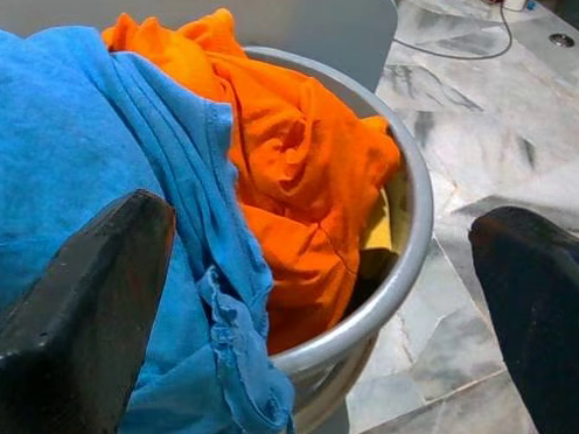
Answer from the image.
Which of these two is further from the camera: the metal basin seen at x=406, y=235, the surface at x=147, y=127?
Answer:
The metal basin seen at x=406, y=235 is further away.
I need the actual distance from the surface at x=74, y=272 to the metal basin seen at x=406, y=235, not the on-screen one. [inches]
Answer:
Estimated: 11.0 in.
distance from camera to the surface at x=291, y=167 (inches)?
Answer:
I'd say 11.5 in.
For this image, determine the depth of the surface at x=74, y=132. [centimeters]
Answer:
Its depth is about 25.0 cm.
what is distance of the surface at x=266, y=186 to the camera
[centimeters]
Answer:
Around 29.3 cm.
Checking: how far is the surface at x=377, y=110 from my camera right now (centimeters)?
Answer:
Estimated at 40.1 cm.
